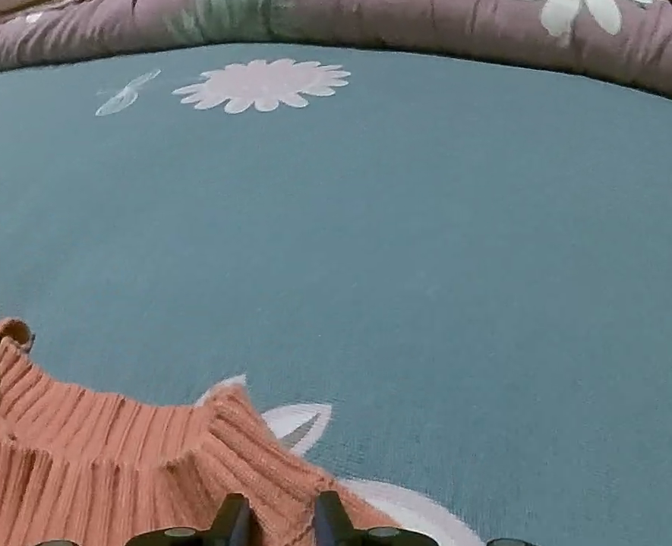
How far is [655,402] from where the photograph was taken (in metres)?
0.18

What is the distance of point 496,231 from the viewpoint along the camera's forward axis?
10.38 inches

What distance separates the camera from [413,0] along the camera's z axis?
1.613ft

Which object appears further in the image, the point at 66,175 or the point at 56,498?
the point at 66,175

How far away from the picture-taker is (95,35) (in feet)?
2.08

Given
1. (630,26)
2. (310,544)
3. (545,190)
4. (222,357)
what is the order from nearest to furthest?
(310,544) → (222,357) → (545,190) → (630,26)

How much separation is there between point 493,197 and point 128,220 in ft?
0.64

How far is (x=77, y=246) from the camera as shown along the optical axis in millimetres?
281

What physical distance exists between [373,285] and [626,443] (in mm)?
118

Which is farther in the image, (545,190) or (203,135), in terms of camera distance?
(203,135)

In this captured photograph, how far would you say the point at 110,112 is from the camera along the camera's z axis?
45.1 cm

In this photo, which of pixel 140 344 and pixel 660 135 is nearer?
pixel 140 344

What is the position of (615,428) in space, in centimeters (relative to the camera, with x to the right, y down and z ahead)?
(9.6, 4.8, 17.0)

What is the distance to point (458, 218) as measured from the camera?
274 millimetres

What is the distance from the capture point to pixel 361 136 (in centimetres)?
35.8

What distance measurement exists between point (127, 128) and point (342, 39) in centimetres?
24.7

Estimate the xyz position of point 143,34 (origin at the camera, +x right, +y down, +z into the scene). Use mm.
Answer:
(-220, -296, 613)

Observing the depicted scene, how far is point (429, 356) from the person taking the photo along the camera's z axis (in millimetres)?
201

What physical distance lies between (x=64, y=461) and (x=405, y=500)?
0.336 ft

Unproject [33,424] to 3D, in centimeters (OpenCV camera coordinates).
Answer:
(-10.7, 5.0, 17.5)

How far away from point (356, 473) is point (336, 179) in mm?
185

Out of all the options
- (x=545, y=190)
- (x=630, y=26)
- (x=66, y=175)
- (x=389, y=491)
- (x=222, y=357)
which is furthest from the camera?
(x=630, y=26)
